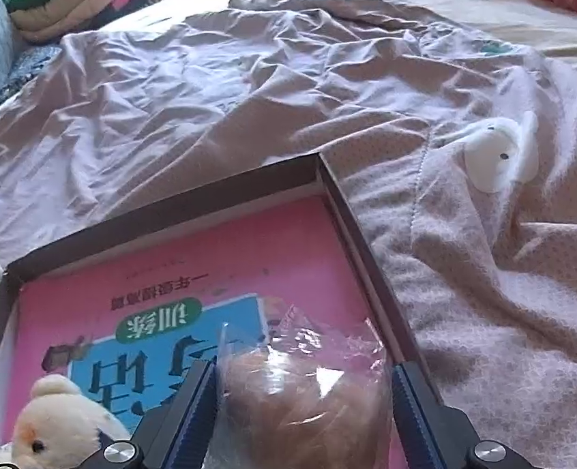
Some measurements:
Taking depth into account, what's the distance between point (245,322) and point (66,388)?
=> roughly 8.8 cm
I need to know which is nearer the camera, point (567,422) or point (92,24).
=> point (567,422)
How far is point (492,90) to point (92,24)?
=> roughly 176.1 cm
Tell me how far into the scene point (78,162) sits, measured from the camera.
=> roughly 41.2 cm
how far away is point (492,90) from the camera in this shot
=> roughly 30.7 cm
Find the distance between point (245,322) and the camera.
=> roughly 19.5 cm
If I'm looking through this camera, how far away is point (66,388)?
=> roughly 13.9 cm
